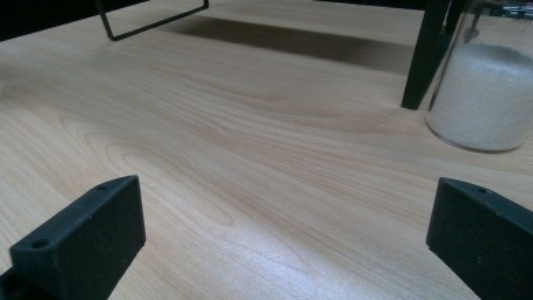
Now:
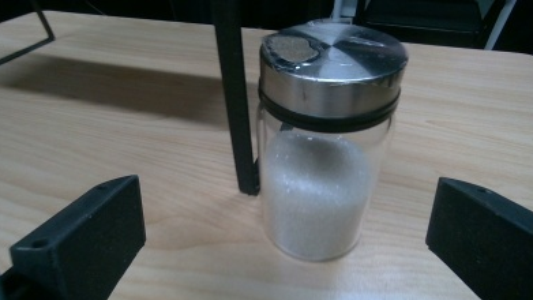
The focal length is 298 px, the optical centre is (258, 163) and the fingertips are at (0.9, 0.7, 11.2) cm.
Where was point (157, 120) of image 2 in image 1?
[312, 60]
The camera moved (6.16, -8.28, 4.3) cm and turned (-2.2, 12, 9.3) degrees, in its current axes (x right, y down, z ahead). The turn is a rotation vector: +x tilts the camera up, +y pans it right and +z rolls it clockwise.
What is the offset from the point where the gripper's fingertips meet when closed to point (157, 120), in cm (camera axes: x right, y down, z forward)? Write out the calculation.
Match in image 1: (312, 60)
Lens distortion: small
With the camera's turn undone = (312, 60) rotated by (2.2, -12, -9.3) degrees = (231, 46)
Shift in x = 231 - 157 = 74 px
Pixels from centre = 231 - 258 = -27 px
Depth = (focal length * move right - pixels from centre * move ahead) / shift = (298 * 6.16 - (-27) * 4.3) / 74 = (1835.68 - (-116.1)) / 74 = 1951.78 / 74 = 26.4 cm
Right of the camera = (x - centre x) * depth / focal length = (157 - 258) * 26.4 / 298 = -8.9 cm
Down from the camera = (y - centre y) * depth / focal length = (120 - 163) * 26.4 / 298 = -3.8 cm
From the fingertips = (right, down, depth) - fingertips = (-8.9, -3.8, 26.4) - (0.9, 0.7, 11.2) = (-9.8, -4.5, 15.2) cm
Would the fingertips close on that exact spot? no
